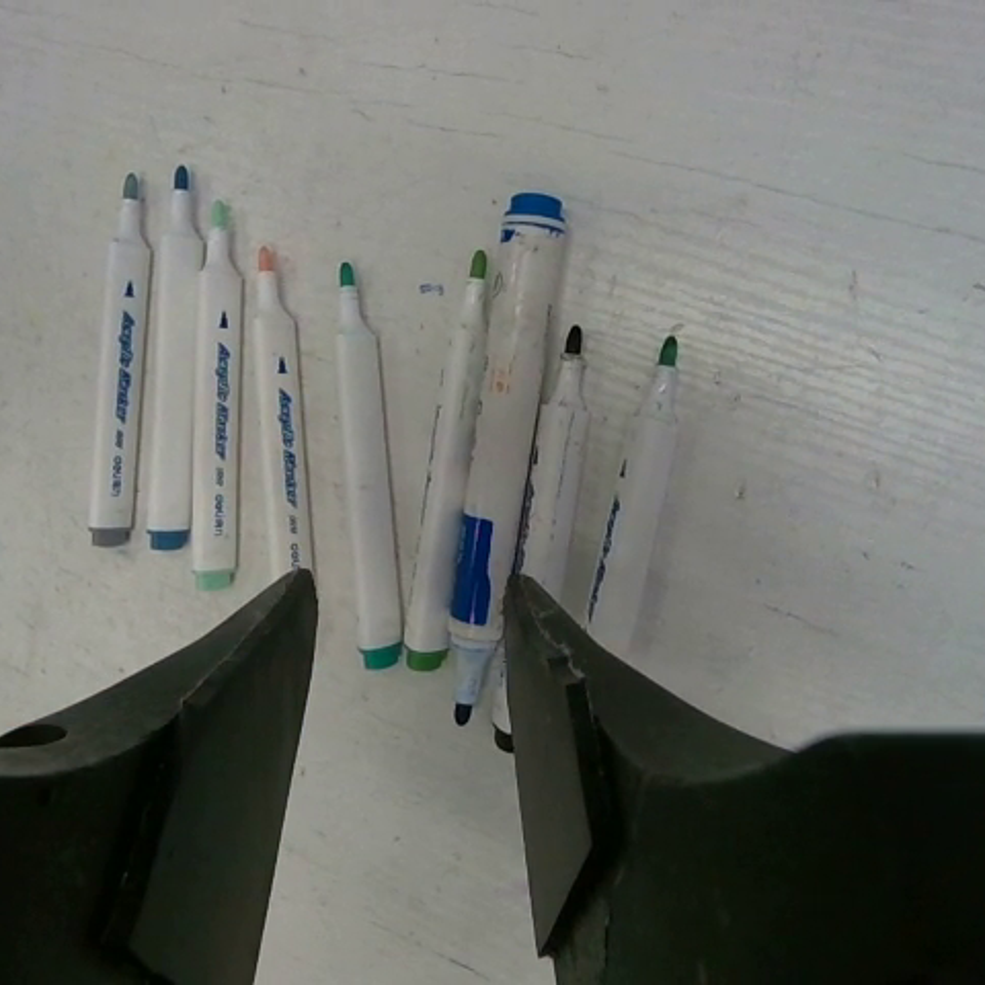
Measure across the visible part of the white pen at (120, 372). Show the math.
Real span ≈ 11.1 cm
Opposite edges: (109, 543), (133, 175)
Span in pixels = √((133 - 109)² + (543 - 175)²) = 369 px
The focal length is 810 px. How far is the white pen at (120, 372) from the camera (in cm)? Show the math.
Depth = focal length · real span / span in pixels = 810 · 11.1 / 369 = 24.4 cm
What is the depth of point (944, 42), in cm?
17.5
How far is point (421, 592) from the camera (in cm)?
21.5
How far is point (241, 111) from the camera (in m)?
0.229
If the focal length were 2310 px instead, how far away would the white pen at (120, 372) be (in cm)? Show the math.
Depth = focal length · real span / span in pixels = 2310 · 11.1 / 369 = 69.5 cm
